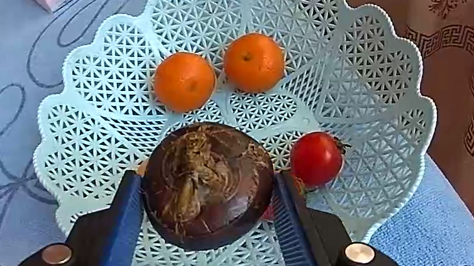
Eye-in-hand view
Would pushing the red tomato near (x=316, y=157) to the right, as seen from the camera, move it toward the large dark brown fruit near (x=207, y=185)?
no
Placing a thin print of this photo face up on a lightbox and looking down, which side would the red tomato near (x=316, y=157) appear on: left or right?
right
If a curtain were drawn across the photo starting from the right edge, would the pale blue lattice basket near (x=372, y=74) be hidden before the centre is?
yes
